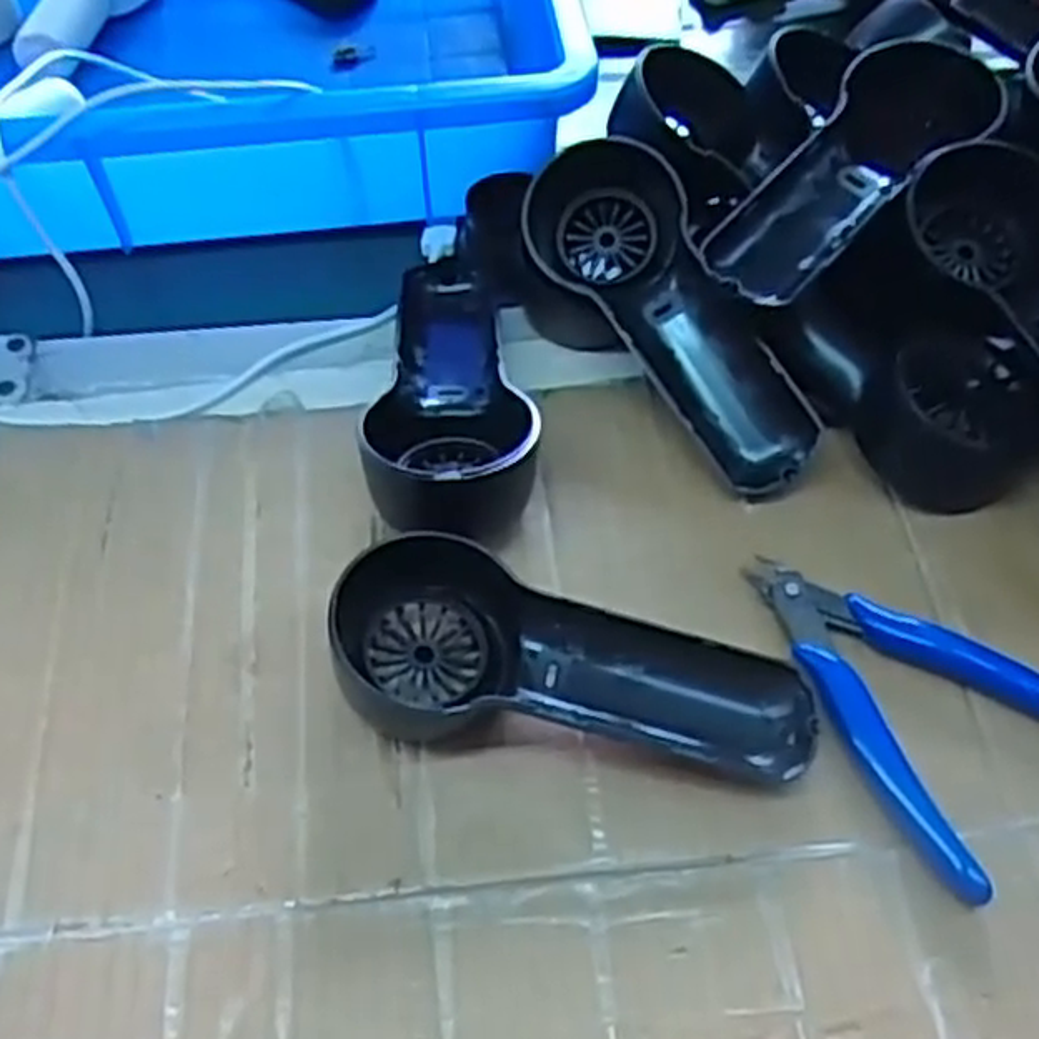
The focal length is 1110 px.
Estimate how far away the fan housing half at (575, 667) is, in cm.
34.8
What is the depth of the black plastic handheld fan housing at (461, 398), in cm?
42.2
